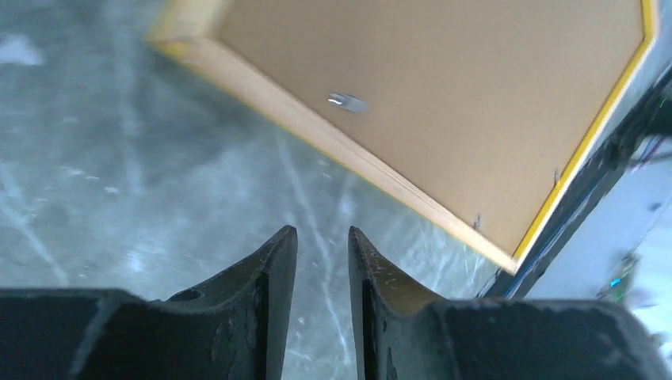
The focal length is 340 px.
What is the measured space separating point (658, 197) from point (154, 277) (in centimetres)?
104.0

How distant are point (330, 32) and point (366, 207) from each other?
126mm

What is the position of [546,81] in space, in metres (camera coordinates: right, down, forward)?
(0.202, -0.106, 0.324)

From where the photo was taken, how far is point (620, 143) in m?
0.50

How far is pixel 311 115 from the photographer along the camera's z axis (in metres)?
0.18

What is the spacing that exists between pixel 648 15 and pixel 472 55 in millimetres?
294

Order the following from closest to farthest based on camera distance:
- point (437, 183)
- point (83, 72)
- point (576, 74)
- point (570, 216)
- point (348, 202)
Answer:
point (83, 72) → point (348, 202) → point (437, 183) → point (576, 74) → point (570, 216)

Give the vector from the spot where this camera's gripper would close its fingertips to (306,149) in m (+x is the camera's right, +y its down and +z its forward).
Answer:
(-0.012, -0.044, 0.060)

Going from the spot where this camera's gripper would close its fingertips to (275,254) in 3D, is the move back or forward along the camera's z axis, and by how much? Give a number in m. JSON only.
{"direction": "back", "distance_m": 0.044}

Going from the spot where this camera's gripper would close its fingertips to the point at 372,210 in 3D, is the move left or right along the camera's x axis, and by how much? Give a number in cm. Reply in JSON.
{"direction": "right", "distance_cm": 3.5}

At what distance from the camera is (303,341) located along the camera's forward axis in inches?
10.70

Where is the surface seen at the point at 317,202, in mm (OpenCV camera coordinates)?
(-12, 7, 229)

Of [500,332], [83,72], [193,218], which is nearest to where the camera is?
[500,332]

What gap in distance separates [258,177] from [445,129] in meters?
0.15

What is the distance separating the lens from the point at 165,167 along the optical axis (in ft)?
0.55

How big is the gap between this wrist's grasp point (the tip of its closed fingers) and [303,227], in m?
0.08

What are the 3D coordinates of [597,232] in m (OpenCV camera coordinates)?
(0.479, 0.073, 0.618)

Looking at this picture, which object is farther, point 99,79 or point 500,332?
point 99,79

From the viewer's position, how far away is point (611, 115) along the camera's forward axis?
45.3 centimetres

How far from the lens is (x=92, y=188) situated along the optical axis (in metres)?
0.15

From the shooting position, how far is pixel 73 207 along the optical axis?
0.15m

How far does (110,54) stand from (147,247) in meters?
0.09

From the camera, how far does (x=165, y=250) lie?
18.2 centimetres

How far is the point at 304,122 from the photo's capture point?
0.18 m

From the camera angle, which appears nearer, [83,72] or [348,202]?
[83,72]

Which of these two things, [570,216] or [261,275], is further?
[570,216]

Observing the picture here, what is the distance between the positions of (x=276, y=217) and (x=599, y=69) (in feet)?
1.30
